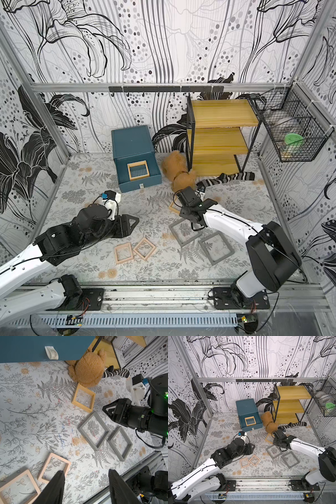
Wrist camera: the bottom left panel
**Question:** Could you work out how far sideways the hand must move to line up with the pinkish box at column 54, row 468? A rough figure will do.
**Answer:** 9 cm to the left, roughly.

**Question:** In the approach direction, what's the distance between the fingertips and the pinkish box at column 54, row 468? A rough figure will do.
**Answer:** It's 13 cm.

